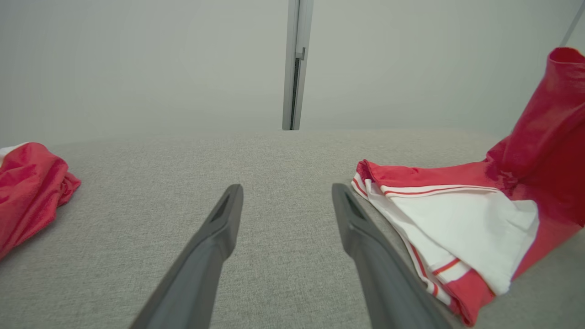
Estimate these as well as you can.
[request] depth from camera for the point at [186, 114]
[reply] 27.2 in
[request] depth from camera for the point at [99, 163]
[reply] 12.2 in
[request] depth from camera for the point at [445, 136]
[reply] 19.8 in
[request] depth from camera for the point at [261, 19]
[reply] 23.5 in
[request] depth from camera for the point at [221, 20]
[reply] 22.8 in
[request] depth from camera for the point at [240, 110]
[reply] 28.4 in
